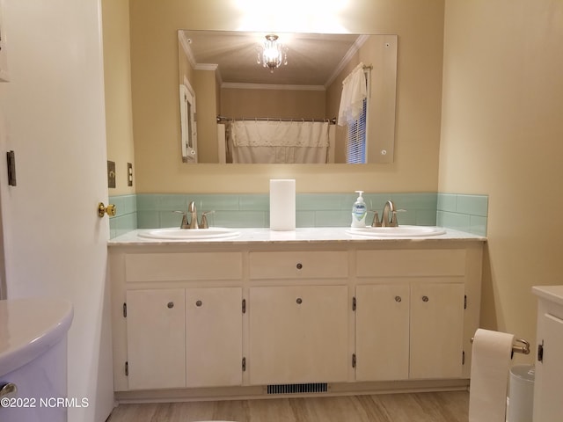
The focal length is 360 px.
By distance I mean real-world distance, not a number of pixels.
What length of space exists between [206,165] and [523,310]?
173 centimetres

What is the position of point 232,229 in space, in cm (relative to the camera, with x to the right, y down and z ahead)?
(-29, 11, 213)

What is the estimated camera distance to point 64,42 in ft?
4.15

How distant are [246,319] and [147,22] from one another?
1.71m

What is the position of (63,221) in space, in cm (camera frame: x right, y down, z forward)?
(-75, 3, 125)

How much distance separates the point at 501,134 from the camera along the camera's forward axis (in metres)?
1.66

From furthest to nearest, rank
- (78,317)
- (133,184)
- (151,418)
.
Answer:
(133,184) → (151,418) → (78,317)

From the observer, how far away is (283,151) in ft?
7.07

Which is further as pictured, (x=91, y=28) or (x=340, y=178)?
(x=340, y=178)

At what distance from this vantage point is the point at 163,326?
1703 millimetres

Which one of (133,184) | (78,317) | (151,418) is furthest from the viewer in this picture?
(133,184)

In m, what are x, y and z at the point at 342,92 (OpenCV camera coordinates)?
(0.36, -0.70, 2.14)

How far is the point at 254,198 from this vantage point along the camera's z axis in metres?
2.16

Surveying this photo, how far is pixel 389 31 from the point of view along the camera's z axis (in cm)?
215

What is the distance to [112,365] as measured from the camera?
1699 mm

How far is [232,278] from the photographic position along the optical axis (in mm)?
1713

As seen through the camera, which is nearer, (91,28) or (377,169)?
(91,28)

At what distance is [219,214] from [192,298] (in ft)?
1.95

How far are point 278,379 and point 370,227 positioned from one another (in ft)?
3.17

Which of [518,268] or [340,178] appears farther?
[340,178]

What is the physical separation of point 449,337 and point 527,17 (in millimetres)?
1467

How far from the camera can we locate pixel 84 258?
141 centimetres

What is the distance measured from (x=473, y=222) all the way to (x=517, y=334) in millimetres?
564
